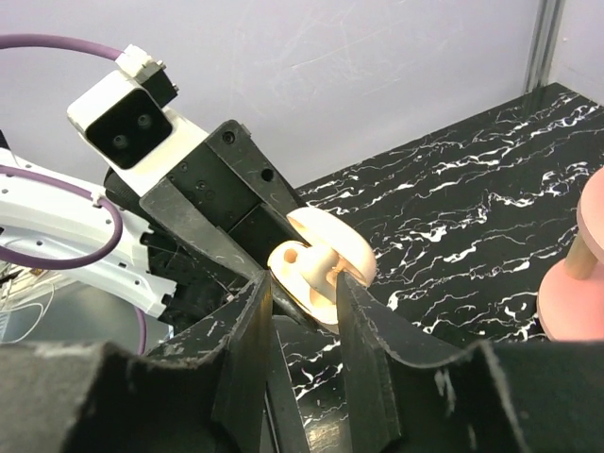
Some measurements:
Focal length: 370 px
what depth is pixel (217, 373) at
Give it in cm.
Around 6.5 cm.
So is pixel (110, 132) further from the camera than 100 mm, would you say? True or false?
True.
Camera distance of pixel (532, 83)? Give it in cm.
Around 78.0 cm.
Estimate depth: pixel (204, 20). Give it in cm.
Around 55.1 cm.
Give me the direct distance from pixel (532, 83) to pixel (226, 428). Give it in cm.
Around 93.6 cm.
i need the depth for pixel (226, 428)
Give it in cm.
Around 7.2 cm.
